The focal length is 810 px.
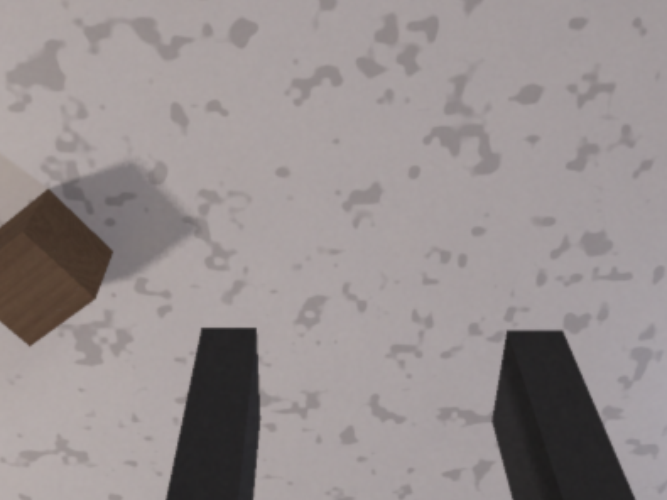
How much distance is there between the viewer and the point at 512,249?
23.9cm

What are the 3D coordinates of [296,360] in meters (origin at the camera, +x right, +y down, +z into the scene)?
(-0.012, 0.035, 0.256)

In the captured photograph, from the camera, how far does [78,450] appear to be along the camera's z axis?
271 mm

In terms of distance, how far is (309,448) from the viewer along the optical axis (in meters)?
0.275

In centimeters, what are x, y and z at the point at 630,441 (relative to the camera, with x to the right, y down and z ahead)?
(10.2, 6.6, 28.0)

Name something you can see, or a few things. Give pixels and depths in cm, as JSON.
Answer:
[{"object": "block", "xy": [37, 269], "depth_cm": 20.7}]

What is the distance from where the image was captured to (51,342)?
0.249 m

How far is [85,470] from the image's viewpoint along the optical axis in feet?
0.906

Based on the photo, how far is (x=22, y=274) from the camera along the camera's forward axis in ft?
0.680

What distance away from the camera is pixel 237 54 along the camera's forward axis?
0.682 feet

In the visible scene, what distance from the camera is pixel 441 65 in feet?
0.694
